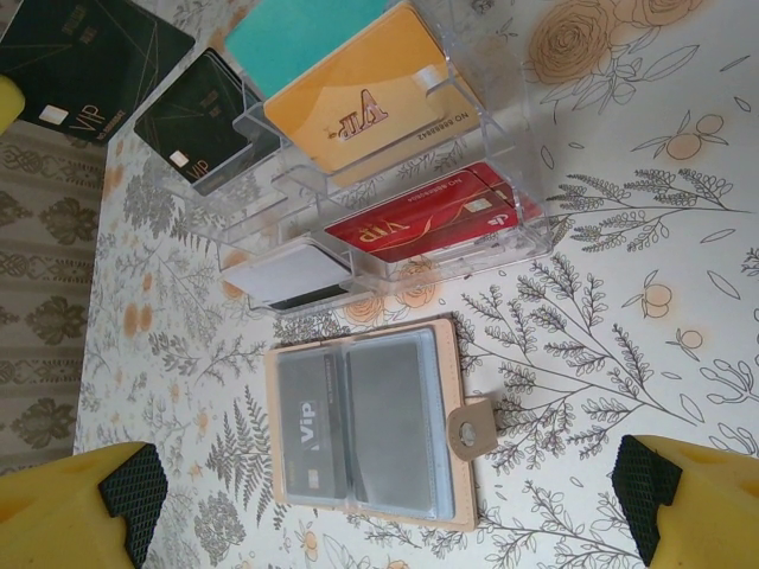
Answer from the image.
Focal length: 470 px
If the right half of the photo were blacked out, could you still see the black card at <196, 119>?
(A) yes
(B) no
(A) yes
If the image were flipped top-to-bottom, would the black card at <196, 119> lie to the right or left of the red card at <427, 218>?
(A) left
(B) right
(A) left
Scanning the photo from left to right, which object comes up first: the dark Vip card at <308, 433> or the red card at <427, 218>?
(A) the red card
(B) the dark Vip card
(B) the dark Vip card
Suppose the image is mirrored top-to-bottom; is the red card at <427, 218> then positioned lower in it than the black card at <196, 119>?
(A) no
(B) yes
(A) no
